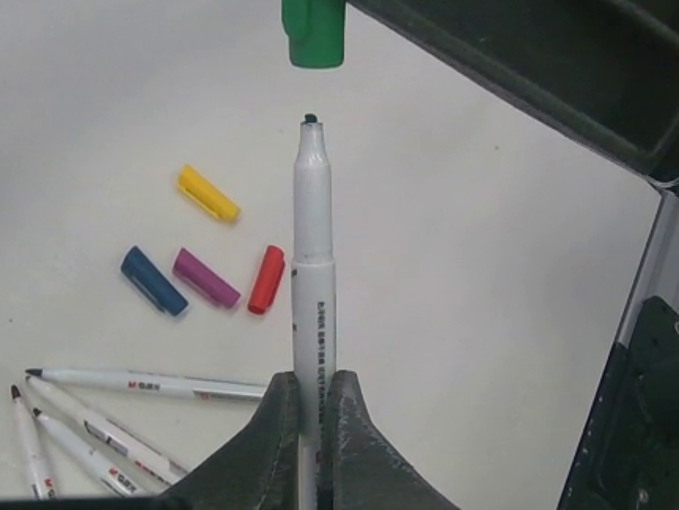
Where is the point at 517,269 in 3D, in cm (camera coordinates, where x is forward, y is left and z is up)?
(47.1, -13.8, -1.2)

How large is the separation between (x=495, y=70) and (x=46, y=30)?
33.7 centimetres

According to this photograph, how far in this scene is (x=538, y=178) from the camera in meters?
0.538

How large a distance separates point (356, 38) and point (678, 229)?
0.372 metres

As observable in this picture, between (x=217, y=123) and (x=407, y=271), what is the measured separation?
0.520ft

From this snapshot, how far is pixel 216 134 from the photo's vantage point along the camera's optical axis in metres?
0.394

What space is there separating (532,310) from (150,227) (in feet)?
0.927

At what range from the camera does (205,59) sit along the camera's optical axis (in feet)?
1.370

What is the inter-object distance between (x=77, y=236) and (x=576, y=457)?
0.350m

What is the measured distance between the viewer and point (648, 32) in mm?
120

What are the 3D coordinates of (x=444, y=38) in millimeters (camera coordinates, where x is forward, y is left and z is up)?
(116, -20, 41)

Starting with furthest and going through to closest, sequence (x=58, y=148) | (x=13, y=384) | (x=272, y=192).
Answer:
(x=272, y=192) > (x=58, y=148) > (x=13, y=384)

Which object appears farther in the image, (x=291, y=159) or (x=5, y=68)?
(x=291, y=159)

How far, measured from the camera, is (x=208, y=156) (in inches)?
15.09

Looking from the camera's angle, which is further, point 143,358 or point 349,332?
point 349,332

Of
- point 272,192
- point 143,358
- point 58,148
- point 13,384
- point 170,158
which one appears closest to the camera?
point 13,384

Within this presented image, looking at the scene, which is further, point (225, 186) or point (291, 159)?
point (291, 159)

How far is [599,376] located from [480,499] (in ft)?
0.529

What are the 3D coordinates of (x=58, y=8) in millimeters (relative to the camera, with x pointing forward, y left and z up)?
(381, 171, 150)

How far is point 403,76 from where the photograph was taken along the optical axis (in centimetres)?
50.9

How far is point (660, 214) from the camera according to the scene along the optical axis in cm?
60.4

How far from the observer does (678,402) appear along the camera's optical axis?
0.420m

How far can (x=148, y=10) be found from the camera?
0.414 m
